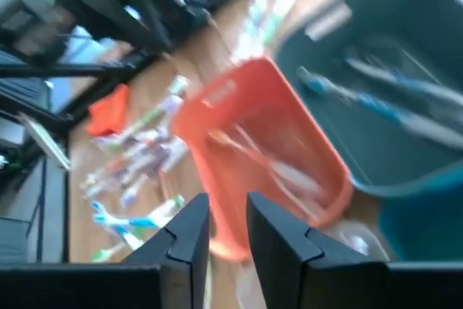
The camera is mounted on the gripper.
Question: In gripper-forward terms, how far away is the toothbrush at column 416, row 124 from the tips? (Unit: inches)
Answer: 6.4 inches

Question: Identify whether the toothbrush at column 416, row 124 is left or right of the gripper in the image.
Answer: right

